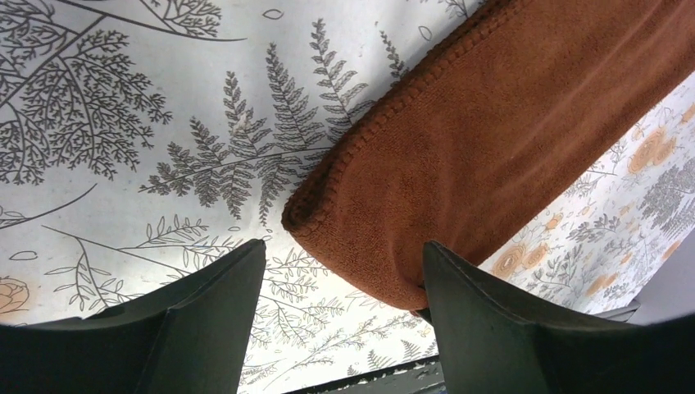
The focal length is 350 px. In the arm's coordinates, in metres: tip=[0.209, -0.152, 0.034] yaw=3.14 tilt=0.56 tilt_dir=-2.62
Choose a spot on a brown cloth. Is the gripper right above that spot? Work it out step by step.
Brown cloth: at (517, 102)
Going straight down, the gripper lands at: (332, 233)
Offset right in the picture ≈ 0.110 m
Offset up in the picture ≈ 0.040 m
Picture right, in the arm's axes = (cos(yaw), sin(yaw)) = (cos(3.14), sin(3.14)) = (-1.000, 0.002)
Picture up, in the arm's axes = (-sin(yaw), cos(yaw)) = (-0.002, -1.000)
Move = offset right × picture right + offset up × picture up = 0.110 × (-1.000, 0.002) + 0.040 × (-0.002, -1.000) = (-0.110, -0.040) m
Goal = tip + move = (0.209, -0.152) + (-0.110, -0.040) = (0.099, -0.192) m
Length of the move = √((-0.110)² + (-0.040)²) = 0.117 m
Lined up (within 0.02 m)? 0.117 ≥ 0.02, so no
